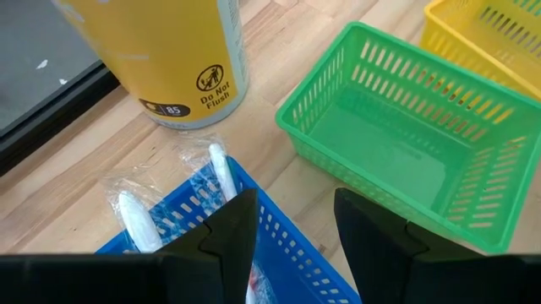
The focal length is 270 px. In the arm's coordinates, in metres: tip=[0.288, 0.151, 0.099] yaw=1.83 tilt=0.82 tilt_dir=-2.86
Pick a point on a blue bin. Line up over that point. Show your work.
Blue bin: pixel (290, 258)
Where the gripper would land: (293, 228)
Error right in the image ≈ -0.001 m
Error up in the image ≈ -0.012 m
Image right, in the arm's axes = (cos(yaw), sin(yaw)) = (cos(1.83), sin(1.83)) = (-0.256, 0.967)
Image up, in the arm's axes = (-sin(yaw), cos(yaw)) = (-0.967, -0.256)
Move = error right * image right + error up * image up = -0.001 * (-0.256, 0.967) + (-0.012) * (-0.967, -0.256) = (0.012, 0.002) m
New position = tip + move = (0.288, 0.151) + (0.012, 0.002) = (0.300, 0.153) m
Distance to move = sqrt(0.012^2 + 0.002^2) = 0.012 m
Already lined up (within 0.02 m)? 0.012 < 0.02, so yes
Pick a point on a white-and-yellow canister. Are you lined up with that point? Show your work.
White-and-yellow canister: pixel (183, 58)
Where the gripper would land: (293, 228)
Error right in the image ≈ -0.066 m
Error up in the image ≈ 0.096 m
Image right, in the arm's axes = (cos(yaw), sin(yaw)) = (cos(1.83), sin(1.83)) = (-0.256, 0.967)
Image up, in the arm's axes = (-sin(yaw), cos(yaw)) = (-0.967, -0.256)
Move = error right * image right + error up * image up = -0.066 * (-0.256, 0.967) + 0.096 * (-0.967, -0.256) = (-0.076, -0.088) m
New position = tip + move = (0.288, 0.151) + (-0.076, -0.088) = (0.212, 0.063) m
Distance to move = sqrt((-0.076)^2 + (-0.088)^2) = 0.116 m
Lined up (within 0.02 m)? 0.116 >= 0.02, so no
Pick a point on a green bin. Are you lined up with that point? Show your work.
Green bin: pixel (415, 152)
Where the gripper would land: (293, 228)
Error right in the image ≈ 0.106 m
Error up in the image ≈ 0.073 m
Image right, in the arm's axes = (cos(yaw), sin(yaw)) = (cos(1.83), sin(1.83)) = (-0.256, 0.967)
Image up, in the arm's axes = (-sin(yaw), cos(yaw)) = (-0.967, -0.256)
Move = error right * image right + error up * image up = 0.106 * (-0.256, 0.967) + 0.073 * (-0.967, -0.256) = (-0.098, 0.084) m
New position = tip + move = (0.288, 0.151) + (-0.098, 0.084) = (0.190, 0.235) m
Distance to move = sqrt((-0.098)^2 + 0.084^2) = 0.129 m
Lined up (within 0.02 m)? 0.129 >= 0.02, so no
